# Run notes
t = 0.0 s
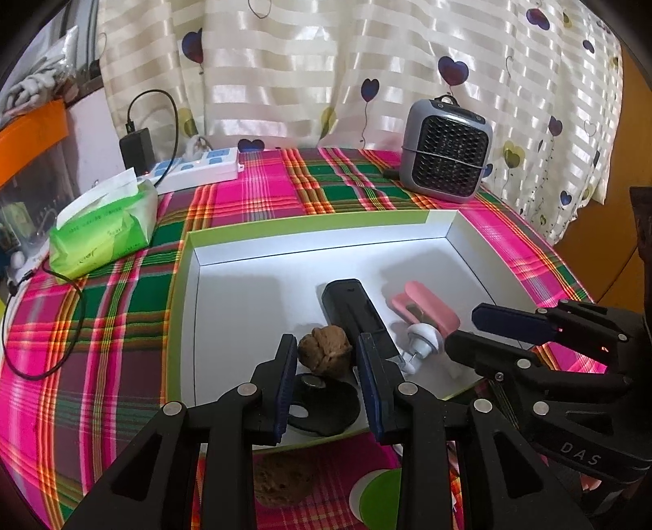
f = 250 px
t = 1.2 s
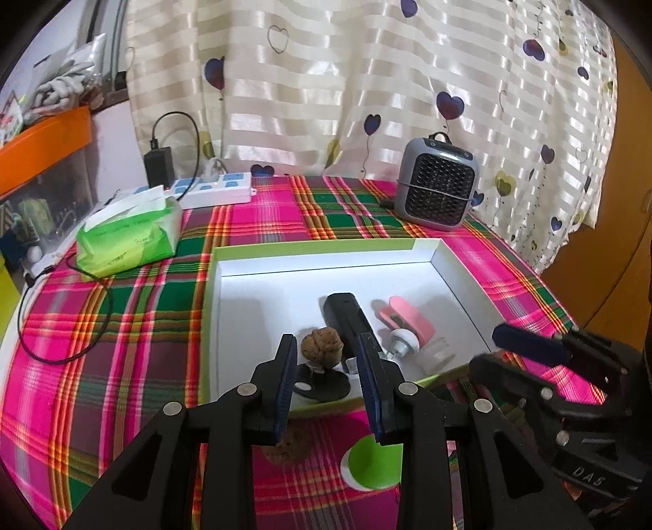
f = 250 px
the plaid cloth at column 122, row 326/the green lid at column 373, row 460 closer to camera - The green lid
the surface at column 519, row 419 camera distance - 5 in
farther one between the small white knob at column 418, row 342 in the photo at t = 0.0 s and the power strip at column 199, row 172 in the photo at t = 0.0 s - The power strip
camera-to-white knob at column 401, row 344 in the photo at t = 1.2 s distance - 7 in
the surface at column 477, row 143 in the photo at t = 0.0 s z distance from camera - 9 in
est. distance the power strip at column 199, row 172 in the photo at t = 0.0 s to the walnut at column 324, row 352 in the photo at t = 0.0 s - 11 in
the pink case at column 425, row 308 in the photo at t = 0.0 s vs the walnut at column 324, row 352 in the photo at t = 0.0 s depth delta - 1 in
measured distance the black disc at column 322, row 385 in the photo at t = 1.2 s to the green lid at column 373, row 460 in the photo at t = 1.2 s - 2 in
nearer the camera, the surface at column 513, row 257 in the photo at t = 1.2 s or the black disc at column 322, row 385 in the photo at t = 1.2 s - The black disc at column 322, row 385 in the photo at t = 1.2 s
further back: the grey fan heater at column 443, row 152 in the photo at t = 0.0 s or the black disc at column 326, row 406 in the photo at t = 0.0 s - The grey fan heater
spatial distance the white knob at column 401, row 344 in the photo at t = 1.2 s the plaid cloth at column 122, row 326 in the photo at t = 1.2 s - 9 in
